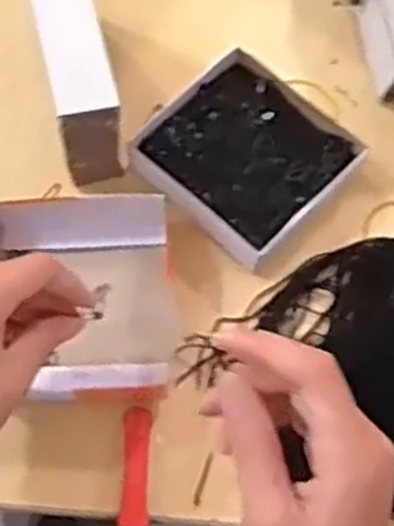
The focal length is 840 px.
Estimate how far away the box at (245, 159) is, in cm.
50.3
